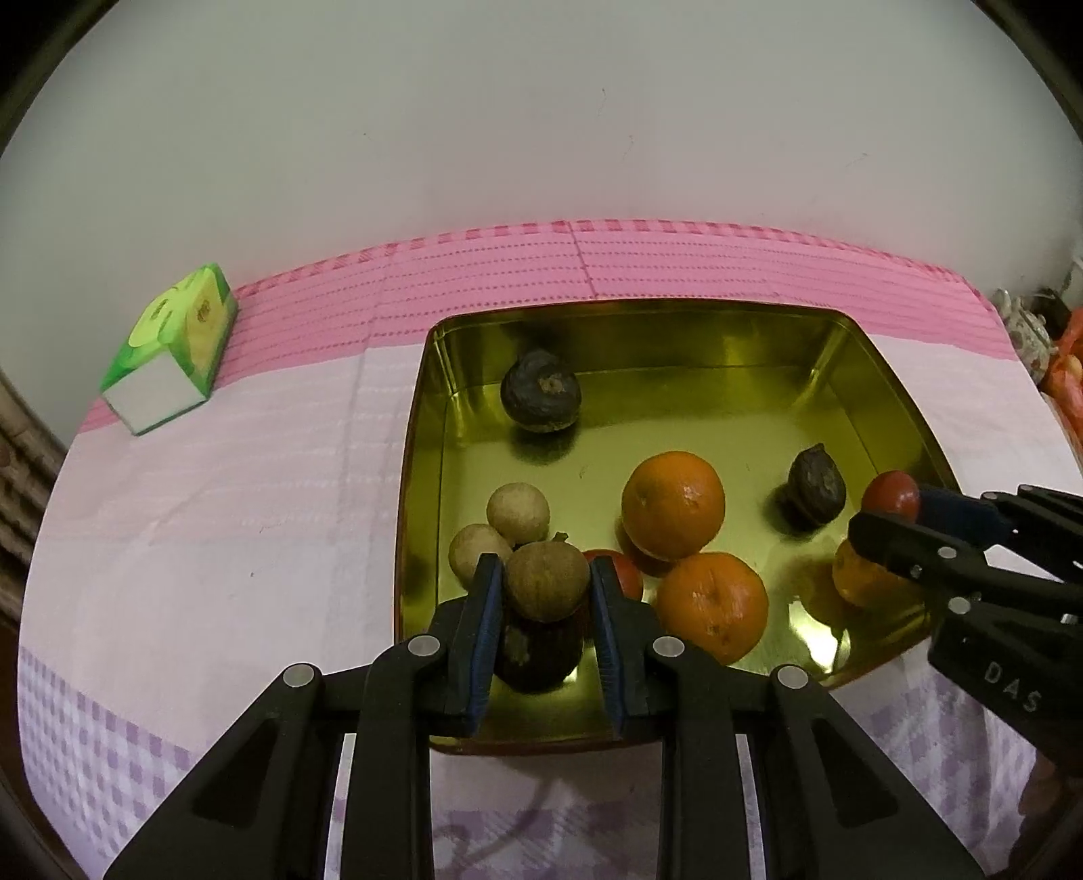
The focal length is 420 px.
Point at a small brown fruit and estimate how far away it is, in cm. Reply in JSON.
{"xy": [546, 579], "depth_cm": 10.9}
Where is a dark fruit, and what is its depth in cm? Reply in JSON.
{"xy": [537, 654], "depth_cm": 12.4}
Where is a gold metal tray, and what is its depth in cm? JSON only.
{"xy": [880, 380], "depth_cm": 16.8}
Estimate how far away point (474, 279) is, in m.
0.289
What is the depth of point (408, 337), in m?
0.255
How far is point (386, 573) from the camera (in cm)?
16.7
